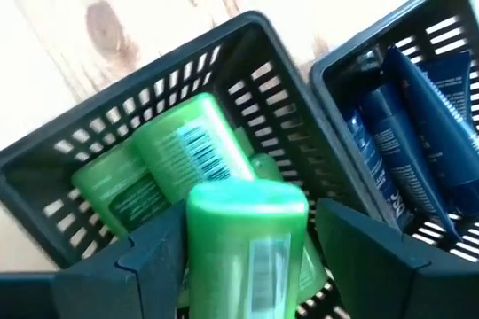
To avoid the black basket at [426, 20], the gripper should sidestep left.
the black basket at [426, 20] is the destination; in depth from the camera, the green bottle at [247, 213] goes farther
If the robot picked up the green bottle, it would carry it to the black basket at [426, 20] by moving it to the right in the frame.
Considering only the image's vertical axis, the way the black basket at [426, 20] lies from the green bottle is up.
